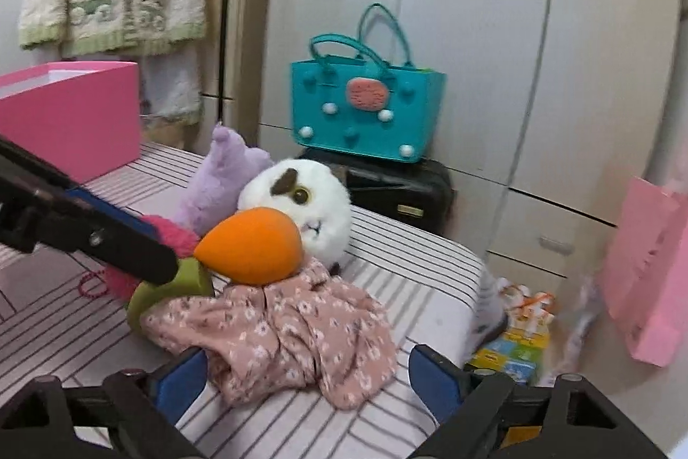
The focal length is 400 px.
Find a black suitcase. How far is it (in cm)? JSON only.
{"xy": [412, 194], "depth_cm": 78.9}
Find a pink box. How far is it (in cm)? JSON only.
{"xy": [73, 115], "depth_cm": 30.7}
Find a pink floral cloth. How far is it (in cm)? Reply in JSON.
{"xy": [311, 329], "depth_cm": 17.1}
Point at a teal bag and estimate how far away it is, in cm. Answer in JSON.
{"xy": [364, 104], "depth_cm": 75.5}
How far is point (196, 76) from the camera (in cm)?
119.9
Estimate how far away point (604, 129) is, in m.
0.708
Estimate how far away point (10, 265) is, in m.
0.236
